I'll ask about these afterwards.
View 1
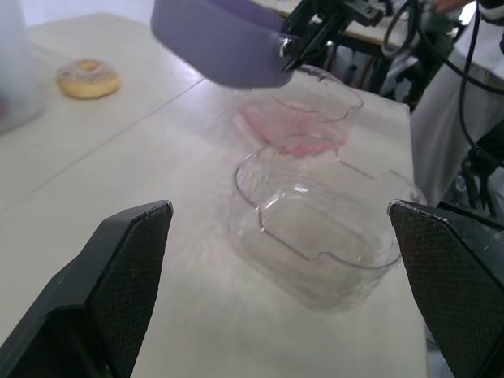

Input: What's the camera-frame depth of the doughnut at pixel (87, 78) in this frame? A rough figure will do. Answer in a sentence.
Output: The camera is 45 centimetres from the doughnut at pixel (87, 78).
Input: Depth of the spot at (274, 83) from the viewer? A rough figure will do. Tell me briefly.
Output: Depth: 35 centimetres.
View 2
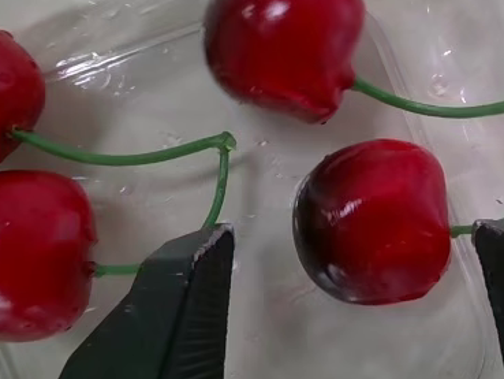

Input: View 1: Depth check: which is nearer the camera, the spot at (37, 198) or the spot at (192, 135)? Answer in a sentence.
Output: The spot at (37, 198) is the nearer one.
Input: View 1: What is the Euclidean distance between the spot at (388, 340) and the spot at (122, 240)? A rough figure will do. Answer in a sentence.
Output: They're about 26 centimetres apart.
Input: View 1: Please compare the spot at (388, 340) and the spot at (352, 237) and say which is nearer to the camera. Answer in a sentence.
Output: The spot at (388, 340) is nearer.
